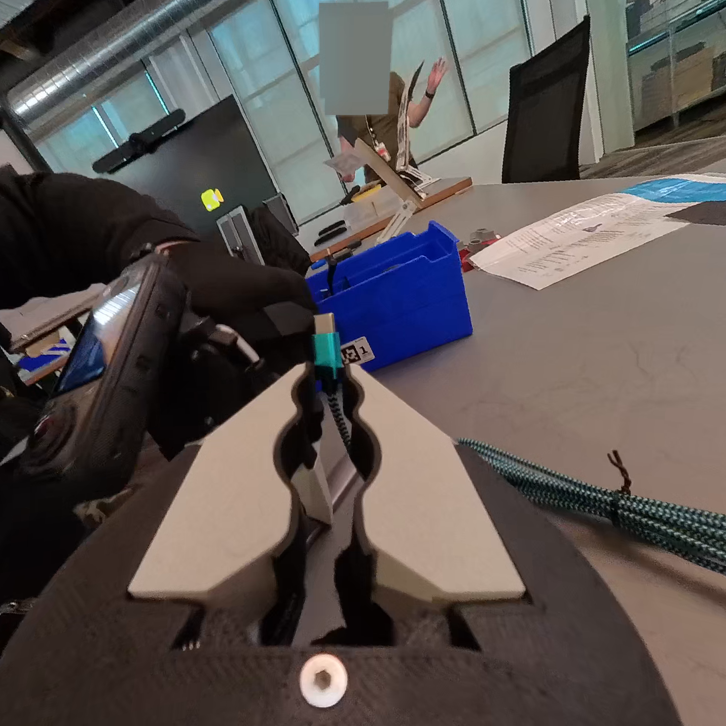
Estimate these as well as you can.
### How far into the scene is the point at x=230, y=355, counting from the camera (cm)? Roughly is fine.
19 cm

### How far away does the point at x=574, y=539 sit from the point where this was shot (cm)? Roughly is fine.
20 cm

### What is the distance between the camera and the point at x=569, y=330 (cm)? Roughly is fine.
38 cm

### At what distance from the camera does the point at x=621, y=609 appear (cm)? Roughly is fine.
6 cm

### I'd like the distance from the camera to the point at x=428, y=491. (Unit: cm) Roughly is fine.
8 cm

